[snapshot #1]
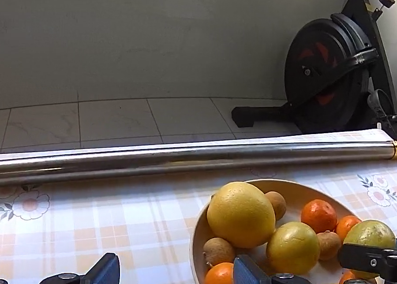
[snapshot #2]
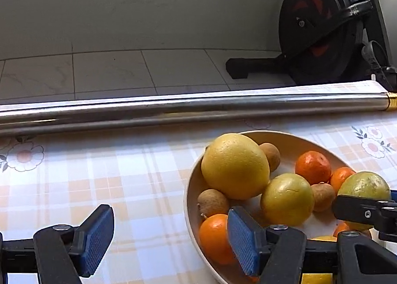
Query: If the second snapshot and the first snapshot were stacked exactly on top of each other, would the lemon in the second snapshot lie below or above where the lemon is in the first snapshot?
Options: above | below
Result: above
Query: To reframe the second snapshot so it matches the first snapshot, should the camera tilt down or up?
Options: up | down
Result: up
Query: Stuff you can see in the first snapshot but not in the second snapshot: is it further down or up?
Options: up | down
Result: up
